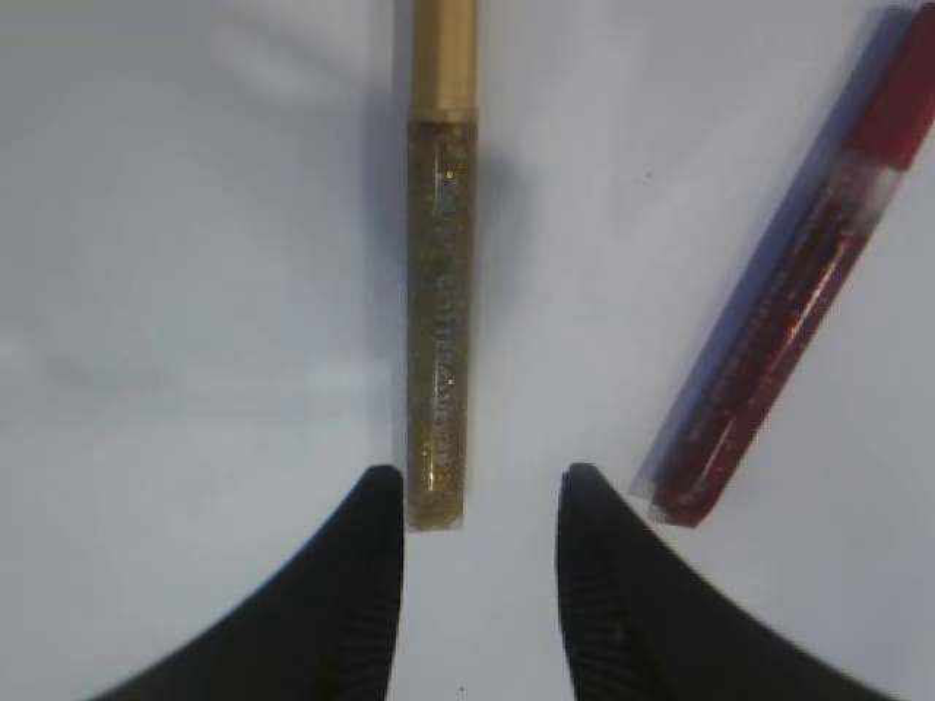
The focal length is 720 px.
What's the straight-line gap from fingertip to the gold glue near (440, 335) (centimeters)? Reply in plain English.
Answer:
The distance separating the gold glue near (440, 335) from the fingertips is 4.5 centimeters.
